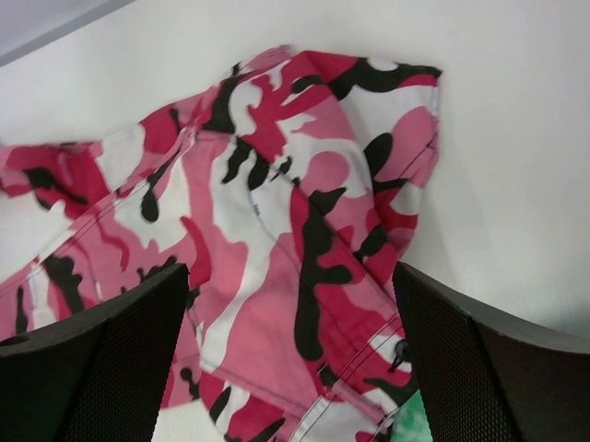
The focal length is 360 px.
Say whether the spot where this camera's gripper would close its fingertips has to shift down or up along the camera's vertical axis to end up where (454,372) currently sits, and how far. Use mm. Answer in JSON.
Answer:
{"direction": "down", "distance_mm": 19}

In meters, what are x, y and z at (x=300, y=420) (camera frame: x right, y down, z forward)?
(0.006, 0.149, 0.268)

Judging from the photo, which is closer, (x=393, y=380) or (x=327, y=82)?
(x=393, y=380)

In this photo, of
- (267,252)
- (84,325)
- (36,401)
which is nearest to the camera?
(36,401)

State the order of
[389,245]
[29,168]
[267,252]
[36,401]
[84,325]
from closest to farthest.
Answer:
[36,401], [84,325], [389,245], [267,252], [29,168]

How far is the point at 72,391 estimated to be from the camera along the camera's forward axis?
2.83 inches

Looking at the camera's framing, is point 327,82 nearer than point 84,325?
No

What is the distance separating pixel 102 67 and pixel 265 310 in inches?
15.06

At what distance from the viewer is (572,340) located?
73 mm

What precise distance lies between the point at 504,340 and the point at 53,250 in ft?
1.675

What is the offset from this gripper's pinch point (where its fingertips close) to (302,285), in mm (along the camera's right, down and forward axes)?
(9, 30, 135)

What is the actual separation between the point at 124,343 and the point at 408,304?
9.4 cm

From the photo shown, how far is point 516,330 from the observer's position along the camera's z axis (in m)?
0.079

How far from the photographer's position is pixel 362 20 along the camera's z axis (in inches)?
14.05

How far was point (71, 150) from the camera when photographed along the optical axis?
43.8cm

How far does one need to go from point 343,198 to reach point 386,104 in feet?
0.324

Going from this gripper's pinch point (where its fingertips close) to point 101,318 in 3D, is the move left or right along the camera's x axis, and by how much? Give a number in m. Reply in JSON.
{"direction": "left", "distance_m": 0.046}

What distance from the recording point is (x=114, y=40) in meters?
0.452

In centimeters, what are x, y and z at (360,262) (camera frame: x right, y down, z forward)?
(4.9, 3.0, 26.2)

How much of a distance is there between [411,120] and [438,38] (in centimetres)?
10.1

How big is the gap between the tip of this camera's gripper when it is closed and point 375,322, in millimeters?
134

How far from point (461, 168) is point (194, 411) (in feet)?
1.184

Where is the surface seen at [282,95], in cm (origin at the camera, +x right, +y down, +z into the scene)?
(-0.9, -10.1, 28.7)

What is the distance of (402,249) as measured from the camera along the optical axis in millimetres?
319

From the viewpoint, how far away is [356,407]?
0.856 ft

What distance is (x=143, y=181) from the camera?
400 mm

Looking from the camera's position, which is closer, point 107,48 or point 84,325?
point 84,325
